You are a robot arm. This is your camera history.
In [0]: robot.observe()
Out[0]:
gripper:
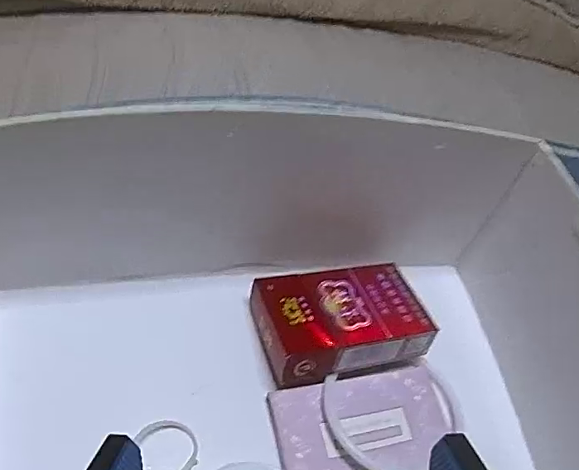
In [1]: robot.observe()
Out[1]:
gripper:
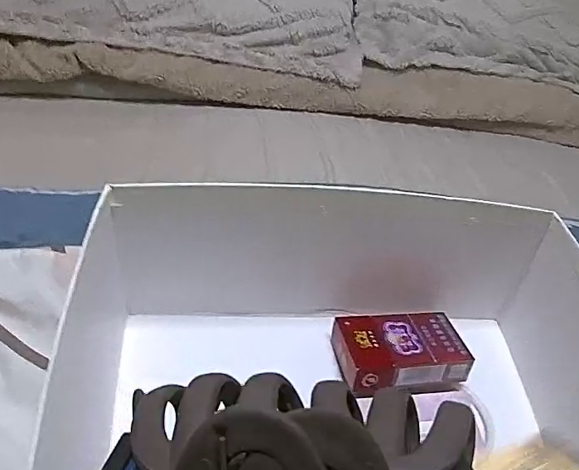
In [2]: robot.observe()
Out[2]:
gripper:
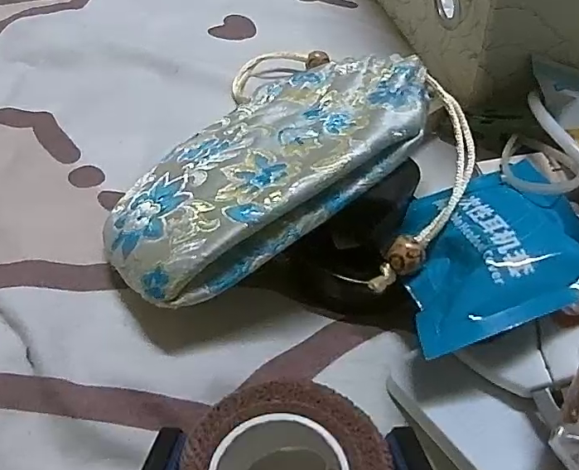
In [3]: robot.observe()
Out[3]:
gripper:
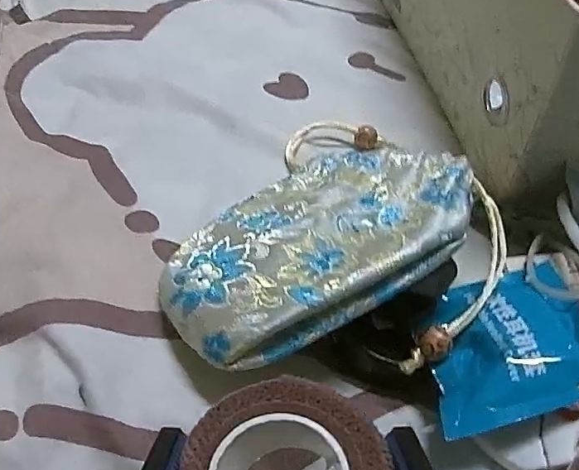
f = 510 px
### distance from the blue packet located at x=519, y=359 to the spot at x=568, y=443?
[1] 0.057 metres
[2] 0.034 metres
[2] 0.034 metres

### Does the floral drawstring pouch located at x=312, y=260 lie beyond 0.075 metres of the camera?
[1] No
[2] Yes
[2] Yes

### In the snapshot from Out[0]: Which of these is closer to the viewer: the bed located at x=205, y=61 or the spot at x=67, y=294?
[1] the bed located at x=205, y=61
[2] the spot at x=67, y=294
[2] the spot at x=67, y=294

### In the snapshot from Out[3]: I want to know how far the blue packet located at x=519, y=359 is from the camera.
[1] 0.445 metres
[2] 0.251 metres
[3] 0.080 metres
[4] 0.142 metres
[4] 0.142 metres

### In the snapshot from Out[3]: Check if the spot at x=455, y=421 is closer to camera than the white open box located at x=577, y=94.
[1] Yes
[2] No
[1] Yes

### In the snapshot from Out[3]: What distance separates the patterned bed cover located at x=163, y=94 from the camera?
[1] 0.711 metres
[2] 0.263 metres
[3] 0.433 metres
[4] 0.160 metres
[2] 0.263 metres

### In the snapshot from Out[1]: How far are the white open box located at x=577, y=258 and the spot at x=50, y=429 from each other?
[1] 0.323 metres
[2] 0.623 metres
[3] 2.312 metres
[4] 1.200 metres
[1] 0.323 metres

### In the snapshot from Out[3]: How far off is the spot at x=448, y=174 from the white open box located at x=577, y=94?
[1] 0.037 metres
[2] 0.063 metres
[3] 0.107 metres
[2] 0.063 metres

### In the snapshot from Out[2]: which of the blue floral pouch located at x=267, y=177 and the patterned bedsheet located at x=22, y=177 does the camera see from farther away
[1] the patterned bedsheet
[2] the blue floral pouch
[1] the patterned bedsheet

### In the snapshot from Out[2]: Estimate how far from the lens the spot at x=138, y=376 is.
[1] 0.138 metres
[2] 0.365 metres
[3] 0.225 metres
[1] 0.138 metres

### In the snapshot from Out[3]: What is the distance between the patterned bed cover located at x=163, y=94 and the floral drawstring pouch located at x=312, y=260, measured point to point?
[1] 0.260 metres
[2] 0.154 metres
[2] 0.154 metres

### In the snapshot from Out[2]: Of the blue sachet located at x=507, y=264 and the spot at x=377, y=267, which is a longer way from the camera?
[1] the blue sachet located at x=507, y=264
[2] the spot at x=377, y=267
[2] the spot at x=377, y=267

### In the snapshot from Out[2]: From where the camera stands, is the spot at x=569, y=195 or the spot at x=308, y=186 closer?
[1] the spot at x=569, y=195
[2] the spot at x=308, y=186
[2] the spot at x=308, y=186

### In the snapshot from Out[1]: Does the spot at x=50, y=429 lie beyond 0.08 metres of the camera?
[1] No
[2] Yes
[2] Yes

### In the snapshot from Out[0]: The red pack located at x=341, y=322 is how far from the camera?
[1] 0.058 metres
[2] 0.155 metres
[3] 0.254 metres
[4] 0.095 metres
[3] 0.254 metres

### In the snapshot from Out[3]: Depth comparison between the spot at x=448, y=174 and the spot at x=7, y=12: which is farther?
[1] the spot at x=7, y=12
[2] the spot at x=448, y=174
[1] the spot at x=7, y=12

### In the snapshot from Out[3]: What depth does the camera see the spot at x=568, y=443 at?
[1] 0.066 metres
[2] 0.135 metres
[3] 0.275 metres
[2] 0.135 metres

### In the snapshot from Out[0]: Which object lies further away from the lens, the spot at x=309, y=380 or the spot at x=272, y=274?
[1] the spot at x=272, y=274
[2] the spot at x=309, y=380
[1] the spot at x=272, y=274

